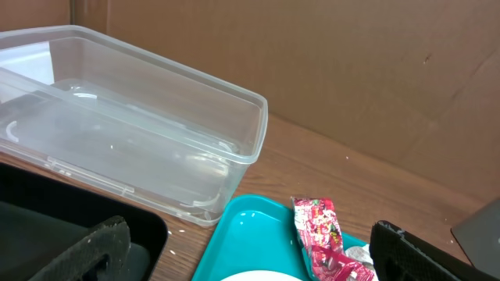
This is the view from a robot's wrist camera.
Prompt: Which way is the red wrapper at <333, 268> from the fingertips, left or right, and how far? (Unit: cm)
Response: right by 8.9

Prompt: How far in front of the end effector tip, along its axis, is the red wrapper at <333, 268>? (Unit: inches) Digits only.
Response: 4.4

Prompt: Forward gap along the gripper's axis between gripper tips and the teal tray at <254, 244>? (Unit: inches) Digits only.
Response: 5.5

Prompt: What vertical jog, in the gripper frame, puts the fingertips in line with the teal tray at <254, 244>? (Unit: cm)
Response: down by 16.3

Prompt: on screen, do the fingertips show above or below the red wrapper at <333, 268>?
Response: above

